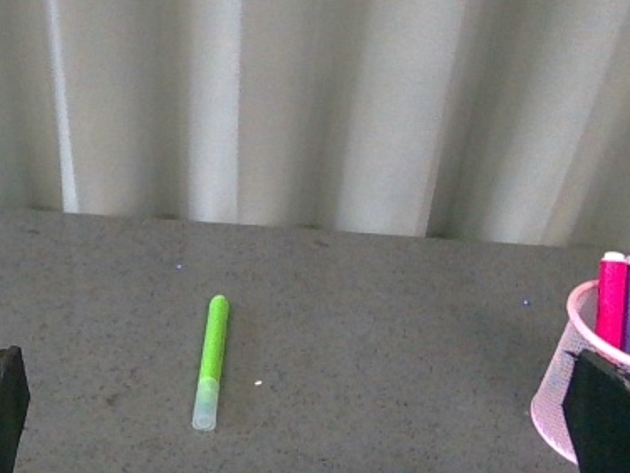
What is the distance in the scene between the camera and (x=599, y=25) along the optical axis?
0.585 meters

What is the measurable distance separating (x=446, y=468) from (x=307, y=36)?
36.9cm

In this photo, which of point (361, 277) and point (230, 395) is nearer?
point (230, 395)

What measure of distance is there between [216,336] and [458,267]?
262mm

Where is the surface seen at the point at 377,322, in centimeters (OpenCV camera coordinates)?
(5.1, 7.2, 56.6)

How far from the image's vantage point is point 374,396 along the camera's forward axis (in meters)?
0.490

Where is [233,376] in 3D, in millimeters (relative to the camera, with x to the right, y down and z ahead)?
(-60, 102, 487)

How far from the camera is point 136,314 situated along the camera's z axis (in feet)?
1.755

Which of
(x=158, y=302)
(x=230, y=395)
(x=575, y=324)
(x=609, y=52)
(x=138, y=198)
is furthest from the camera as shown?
(x=138, y=198)

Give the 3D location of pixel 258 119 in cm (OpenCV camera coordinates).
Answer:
(-5.3, -10.7, 61.5)

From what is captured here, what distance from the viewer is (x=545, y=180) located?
2.195ft

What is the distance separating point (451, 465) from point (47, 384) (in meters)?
0.280

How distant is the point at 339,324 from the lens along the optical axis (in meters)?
0.557

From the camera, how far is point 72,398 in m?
0.448

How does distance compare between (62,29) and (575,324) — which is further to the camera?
(62,29)

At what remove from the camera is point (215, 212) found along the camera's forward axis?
26.47 inches

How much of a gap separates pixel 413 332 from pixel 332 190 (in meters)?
0.195

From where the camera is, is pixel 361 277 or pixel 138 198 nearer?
pixel 361 277

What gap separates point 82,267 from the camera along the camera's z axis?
0.583 meters

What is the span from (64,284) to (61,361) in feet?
0.333

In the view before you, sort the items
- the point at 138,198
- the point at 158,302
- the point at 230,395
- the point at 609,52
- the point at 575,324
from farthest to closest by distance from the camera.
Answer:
1. the point at 138,198
2. the point at 609,52
3. the point at 158,302
4. the point at 230,395
5. the point at 575,324

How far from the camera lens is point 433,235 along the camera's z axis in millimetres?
726

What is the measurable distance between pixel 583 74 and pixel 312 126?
0.784 feet
